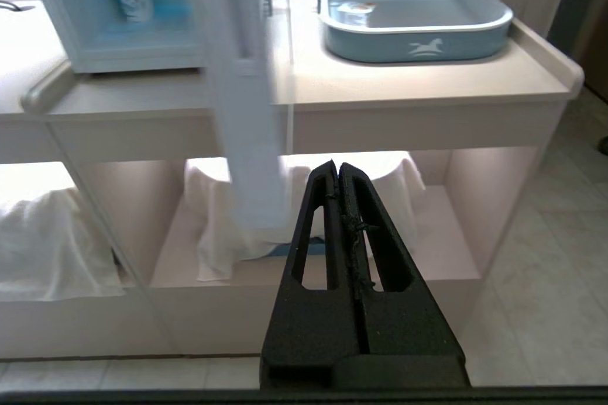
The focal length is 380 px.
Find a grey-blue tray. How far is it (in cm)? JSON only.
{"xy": [416, 40], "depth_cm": 64.5}
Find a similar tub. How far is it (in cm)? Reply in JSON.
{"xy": [355, 9], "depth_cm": 69.4}
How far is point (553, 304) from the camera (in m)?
1.29
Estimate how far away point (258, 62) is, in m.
0.26
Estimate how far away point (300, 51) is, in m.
0.72
